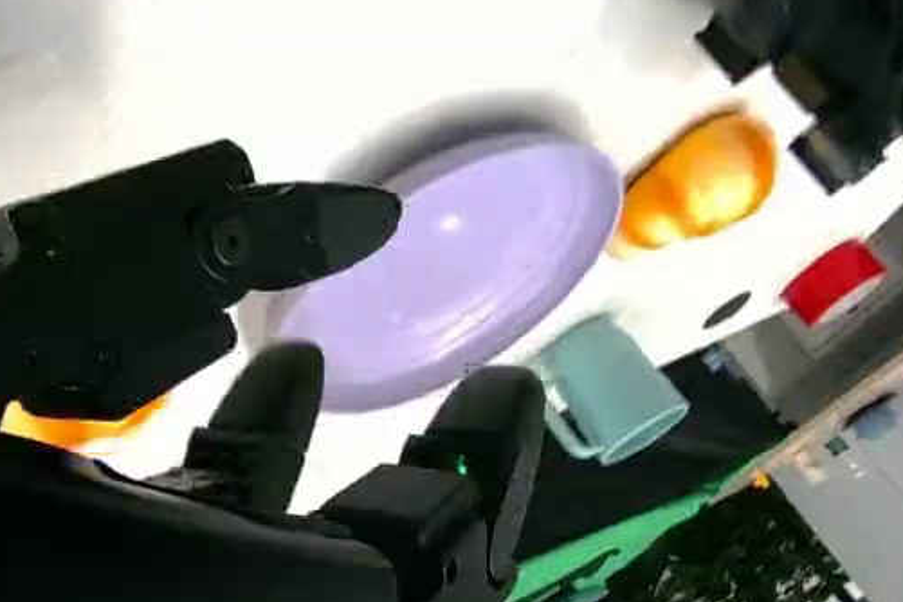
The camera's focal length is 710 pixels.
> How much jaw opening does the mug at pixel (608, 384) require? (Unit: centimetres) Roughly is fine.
9
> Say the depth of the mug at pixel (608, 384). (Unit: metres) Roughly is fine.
0.53
